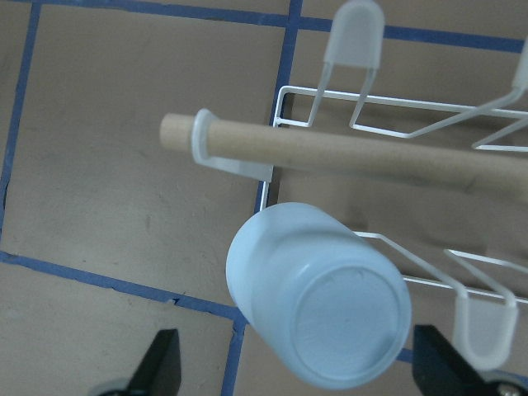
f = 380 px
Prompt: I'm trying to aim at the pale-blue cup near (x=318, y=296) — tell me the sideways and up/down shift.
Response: right: 7 mm, then up: 25 mm

